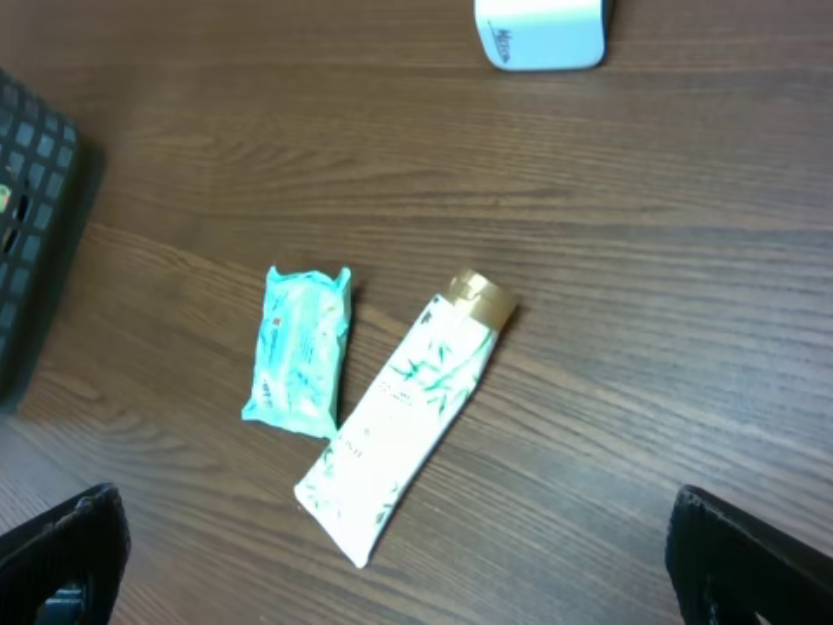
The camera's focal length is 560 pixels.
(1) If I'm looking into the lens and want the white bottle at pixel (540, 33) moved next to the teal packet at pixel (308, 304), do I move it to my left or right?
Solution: right
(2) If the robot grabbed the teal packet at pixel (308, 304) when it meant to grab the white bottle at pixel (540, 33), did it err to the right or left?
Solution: left
